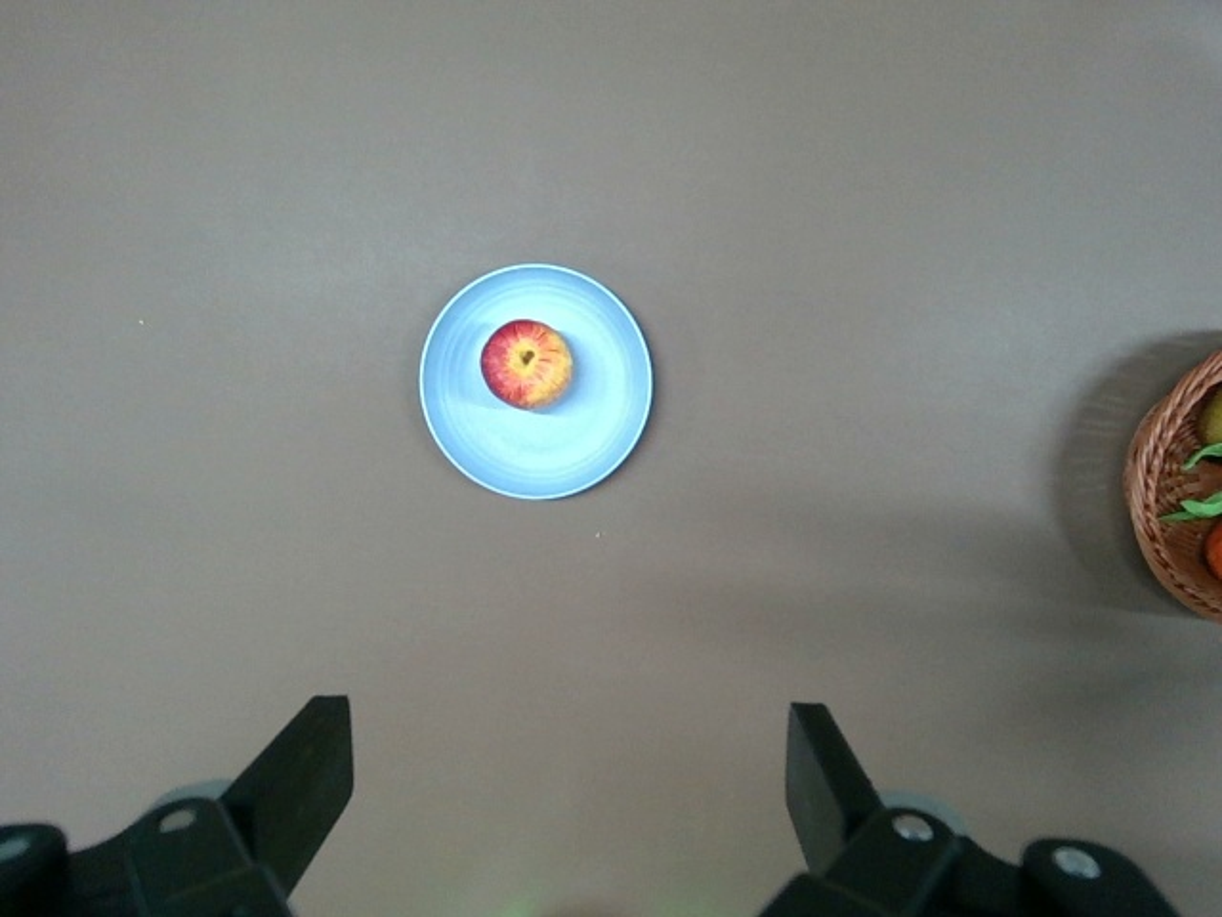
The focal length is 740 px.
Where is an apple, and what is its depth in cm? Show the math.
Position in the image: (524, 362)
Endpoints: (482, 363), (571, 363)
Apparent size = 571 - 482 = 89 px
Physical size ~ 7.1 cm
Distance = focal length * physical size / apparent size = 740 * 7.1 / 89 = 59.0 cm
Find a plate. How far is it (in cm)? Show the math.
Position in the image: (548, 453)
Endpoints: (536, 264), (536, 499)
Apparent size = 499 - 264 = 235 px
Physical size ~ 20.0 cm
Distance = focal length * physical size / apparent size = 740 * 20.0 / 235 = 63.0 cm
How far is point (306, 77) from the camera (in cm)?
63.6
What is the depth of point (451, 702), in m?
0.69
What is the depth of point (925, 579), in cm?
65.5
